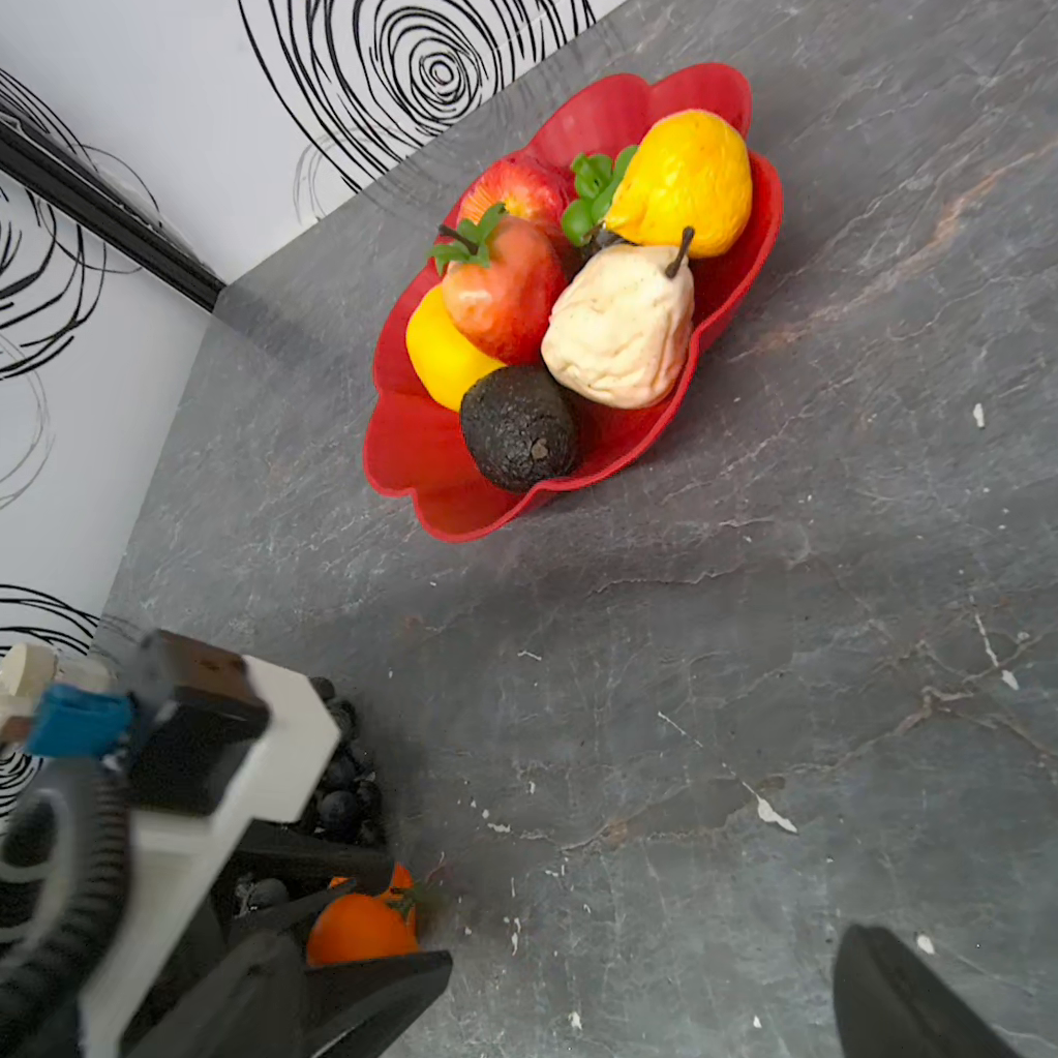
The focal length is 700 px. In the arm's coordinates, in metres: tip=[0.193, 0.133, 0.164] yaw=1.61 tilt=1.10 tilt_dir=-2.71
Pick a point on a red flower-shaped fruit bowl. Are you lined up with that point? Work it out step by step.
Red flower-shaped fruit bowl: pixel (454, 501)
Going straight down, the gripper lands at: (880, 963)
Error right in the picture ~ -0.152 m
Error up in the picture ~ 0.193 m
Picture right, in the arm's axes = (cos(yaw), sin(yaw)) = (cos(1.61), sin(1.61)) = (-0.039, 0.999)
Picture up, in the arm's axes = (-sin(yaw), cos(yaw)) = (-0.999, -0.039)
Move = error right * picture right + error up * picture up = -0.152 * (-0.039, 0.999) + 0.193 * (-0.999, -0.039) = (-0.187, -0.159) m
Goal = tip + move = (0.193, 0.133) + (-0.187, -0.159) = (0.006, -0.026) m
Distance to move = sqrt((-0.187)**2 + (-0.159)**2) = 0.245 m
Lined up (within 0.02 m)? 0.245 >= 0.02, so no
